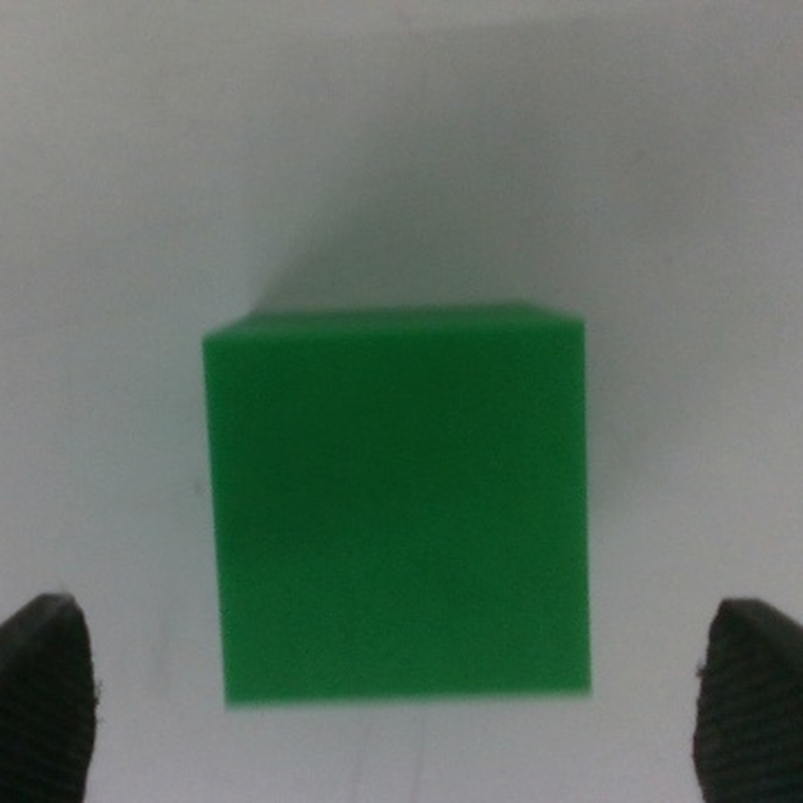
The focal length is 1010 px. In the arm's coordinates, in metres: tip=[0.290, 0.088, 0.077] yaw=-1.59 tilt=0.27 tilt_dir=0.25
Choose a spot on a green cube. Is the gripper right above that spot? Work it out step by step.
Green cube: pixel (395, 511)
Spot straight below the gripper: (400, 615)
Gap right in the picture ≈ -0.001 m
Gap up in the picture ≈ 0.014 m
Picture right, in the arm's axes = (cos(yaw), sin(yaw)) = (cos(-1.59), sin(-1.59)) = (-0.019, -1.000)
Picture up, in the arm's axes = (-sin(yaw), cos(yaw)) = (1.000, -0.019)
Move = gap right · picture right + gap up · picture up = -0.001 · (-0.019, -1.000) + 0.014 · (1.000, -0.019) = (0.014, 0.001) m
Target = tip + move = (0.290, 0.088) + (0.014, 0.001) = (0.304, 0.089) m
Distance to move = √(0.014² + 0.001²) = 0.014 m
Lined up (within 0.02 m)? 0.014 < 0.02, so yes
